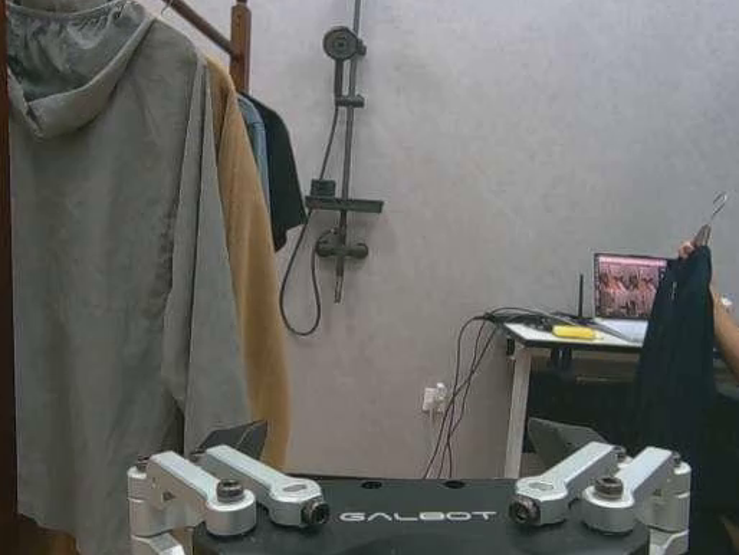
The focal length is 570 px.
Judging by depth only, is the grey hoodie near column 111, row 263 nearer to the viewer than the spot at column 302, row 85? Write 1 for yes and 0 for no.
1
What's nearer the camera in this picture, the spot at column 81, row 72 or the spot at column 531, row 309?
the spot at column 81, row 72
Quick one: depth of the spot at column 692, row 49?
approximately 2.11 m
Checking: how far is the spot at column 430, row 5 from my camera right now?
approximately 2.08 m
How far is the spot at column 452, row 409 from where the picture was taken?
approximately 2.17 m
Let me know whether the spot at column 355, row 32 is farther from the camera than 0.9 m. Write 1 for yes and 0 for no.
1
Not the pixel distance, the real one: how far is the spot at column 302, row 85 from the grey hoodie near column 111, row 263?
approximately 1.58 m
